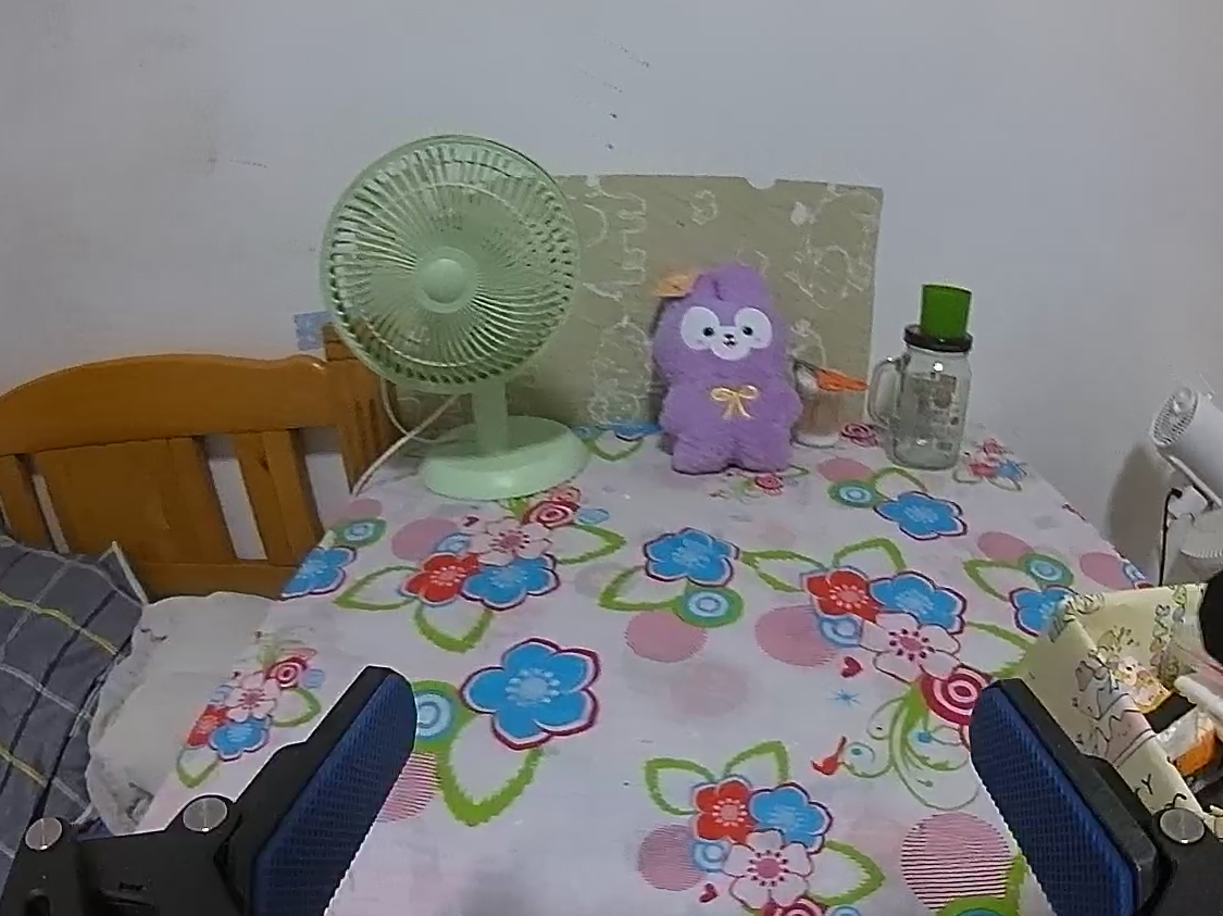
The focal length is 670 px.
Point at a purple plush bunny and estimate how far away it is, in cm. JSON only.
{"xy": [733, 402], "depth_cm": 64.0}
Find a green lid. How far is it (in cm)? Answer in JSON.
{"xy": [944, 318], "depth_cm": 61.9}
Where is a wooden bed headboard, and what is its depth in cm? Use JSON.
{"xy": [116, 436], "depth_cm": 67.6}
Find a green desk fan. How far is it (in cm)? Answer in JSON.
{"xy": [449, 260], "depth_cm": 46.5}
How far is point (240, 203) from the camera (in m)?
0.617
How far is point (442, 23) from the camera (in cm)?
56.5
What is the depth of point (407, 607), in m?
0.447
